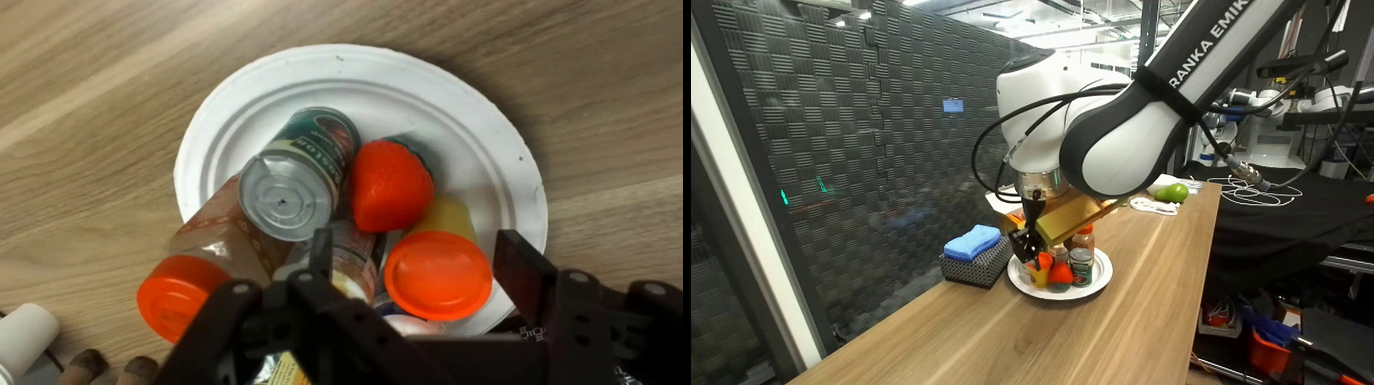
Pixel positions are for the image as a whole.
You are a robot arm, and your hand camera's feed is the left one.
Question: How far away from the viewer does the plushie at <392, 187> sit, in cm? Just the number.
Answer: 17.9

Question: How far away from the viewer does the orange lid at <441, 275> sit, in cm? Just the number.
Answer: 18.5

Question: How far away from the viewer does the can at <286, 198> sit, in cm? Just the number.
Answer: 16.8

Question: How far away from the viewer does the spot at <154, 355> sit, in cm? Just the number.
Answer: 38.7

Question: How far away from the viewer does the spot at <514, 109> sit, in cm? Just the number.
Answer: 19.5

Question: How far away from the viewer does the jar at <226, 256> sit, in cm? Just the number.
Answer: 16.3

